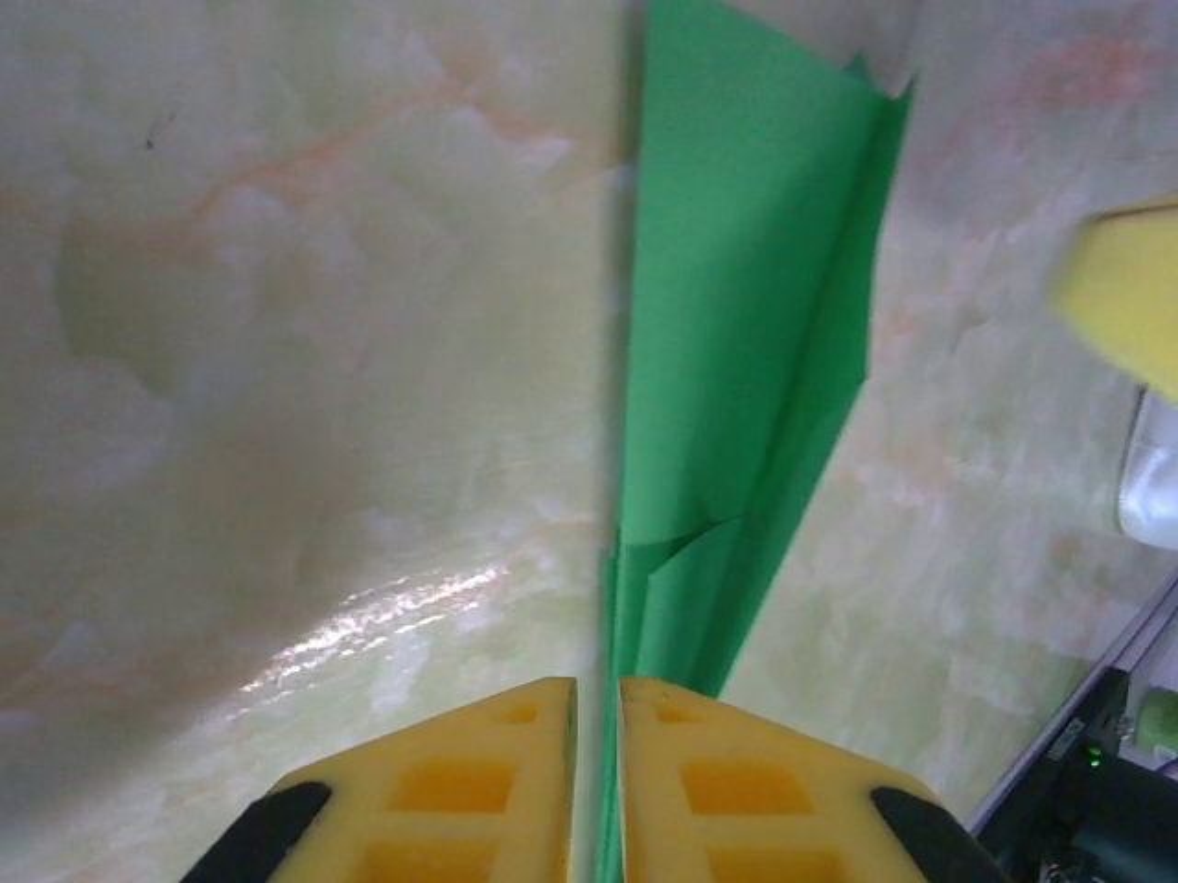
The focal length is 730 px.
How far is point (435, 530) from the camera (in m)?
0.115
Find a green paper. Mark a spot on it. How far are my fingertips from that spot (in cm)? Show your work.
Where the fingertips would meet: pixel (597, 667), depth ≈ 9.5 cm
Green paper: pixel (770, 146), depth ≈ 14.6 cm
Forward = object depth - fingertip depth = 14.6 - 9.5 = 5.1 cm
Right of the fingertips ≈ 3.6 cm
Down from the fingertips ≈ -9.0 cm
Total distance = √(forward² + right² + down²) = √(5.1² + 3.6² + (-9.0)²) = 11.0 cm
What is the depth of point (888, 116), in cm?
17.2
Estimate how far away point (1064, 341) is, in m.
0.293
